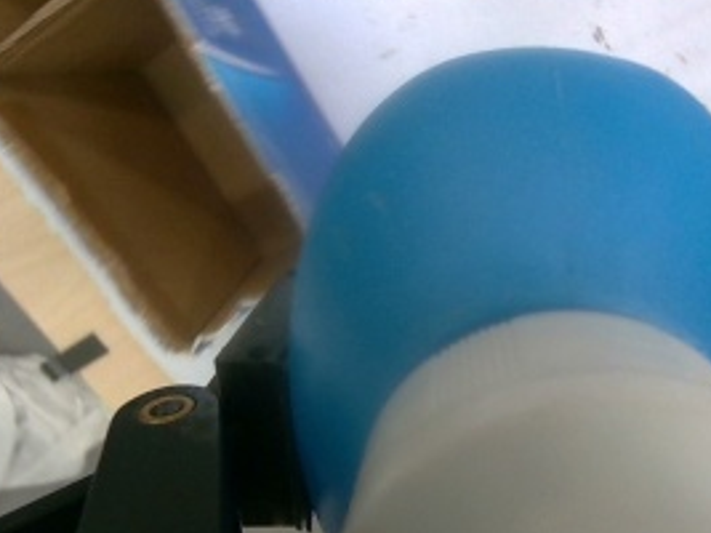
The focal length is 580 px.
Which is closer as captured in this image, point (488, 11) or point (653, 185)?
point (653, 185)

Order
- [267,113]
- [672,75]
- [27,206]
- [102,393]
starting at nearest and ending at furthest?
1. [267,113]
2. [672,75]
3. [27,206]
4. [102,393]

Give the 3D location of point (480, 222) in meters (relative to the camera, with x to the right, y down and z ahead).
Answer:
(0.017, -0.006, 0.076)

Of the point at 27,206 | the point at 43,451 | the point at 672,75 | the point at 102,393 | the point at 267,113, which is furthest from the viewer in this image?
the point at 43,451

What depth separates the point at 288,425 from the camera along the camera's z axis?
0.094m

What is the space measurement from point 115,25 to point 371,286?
29.8 cm

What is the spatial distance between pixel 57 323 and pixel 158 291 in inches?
10.07

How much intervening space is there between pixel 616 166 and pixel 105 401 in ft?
1.791

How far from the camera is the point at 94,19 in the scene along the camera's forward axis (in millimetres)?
297

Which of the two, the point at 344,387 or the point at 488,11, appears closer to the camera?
the point at 344,387

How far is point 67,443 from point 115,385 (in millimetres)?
951

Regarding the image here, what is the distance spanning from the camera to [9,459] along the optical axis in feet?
4.416

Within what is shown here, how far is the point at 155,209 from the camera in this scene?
0.356 metres

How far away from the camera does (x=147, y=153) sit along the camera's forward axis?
37.9 cm

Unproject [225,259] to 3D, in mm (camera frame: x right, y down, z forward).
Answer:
(-83, -4, 394)

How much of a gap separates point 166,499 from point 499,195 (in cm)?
5.6

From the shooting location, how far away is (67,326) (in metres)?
0.522

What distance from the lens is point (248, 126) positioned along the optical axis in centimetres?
26.7

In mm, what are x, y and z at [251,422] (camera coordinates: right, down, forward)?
(-16, 25, 95)

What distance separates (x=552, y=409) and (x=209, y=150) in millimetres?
408

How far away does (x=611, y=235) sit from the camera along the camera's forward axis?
7.3 centimetres

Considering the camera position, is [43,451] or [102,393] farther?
[43,451]

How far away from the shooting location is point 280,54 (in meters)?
0.391
